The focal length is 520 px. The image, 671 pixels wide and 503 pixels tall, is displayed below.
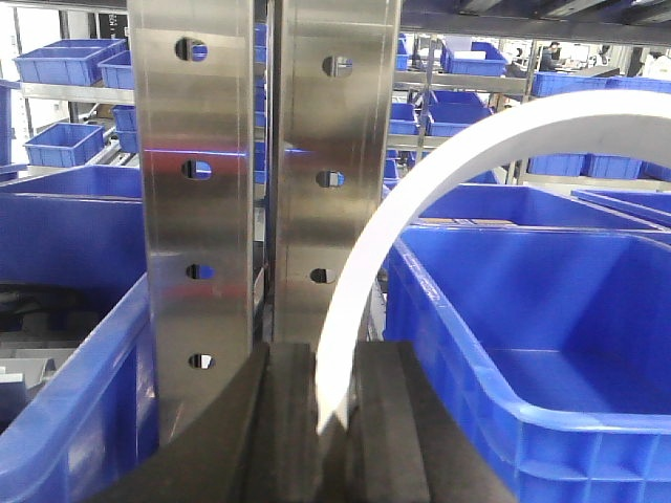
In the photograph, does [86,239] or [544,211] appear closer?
[86,239]

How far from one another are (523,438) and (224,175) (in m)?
0.19

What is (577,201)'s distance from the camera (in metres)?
0.91

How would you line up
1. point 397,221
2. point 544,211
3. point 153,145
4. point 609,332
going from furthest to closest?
point 544,211
point 609,332
point 153,145
point 397,221

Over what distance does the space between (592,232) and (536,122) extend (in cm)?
58.6

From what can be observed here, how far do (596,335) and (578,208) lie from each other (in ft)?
0.97

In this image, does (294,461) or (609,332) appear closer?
(294,461)

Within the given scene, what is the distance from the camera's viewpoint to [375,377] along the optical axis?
0.10m

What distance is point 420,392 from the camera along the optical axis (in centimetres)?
9.2

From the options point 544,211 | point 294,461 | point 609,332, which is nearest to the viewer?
point 294,461

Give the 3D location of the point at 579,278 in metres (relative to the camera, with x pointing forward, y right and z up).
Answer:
(0.659, 0.320, -0.065)

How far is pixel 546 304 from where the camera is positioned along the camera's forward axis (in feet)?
2.21

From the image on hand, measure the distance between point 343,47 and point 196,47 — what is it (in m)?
0.06

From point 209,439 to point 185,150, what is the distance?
0.15 metres

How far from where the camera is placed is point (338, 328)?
0.11 metres

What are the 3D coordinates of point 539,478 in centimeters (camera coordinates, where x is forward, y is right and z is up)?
(25.1, 10.3, -12.1)

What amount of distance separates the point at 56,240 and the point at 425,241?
1.601 ft

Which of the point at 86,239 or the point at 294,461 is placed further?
the point at 86,239

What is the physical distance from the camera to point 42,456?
207mm

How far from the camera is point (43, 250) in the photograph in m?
0.71

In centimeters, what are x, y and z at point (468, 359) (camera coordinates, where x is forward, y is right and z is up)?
(30.1, 8.3, -7.7)

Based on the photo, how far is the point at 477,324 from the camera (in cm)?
66.2

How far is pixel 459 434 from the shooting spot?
8.1 cm
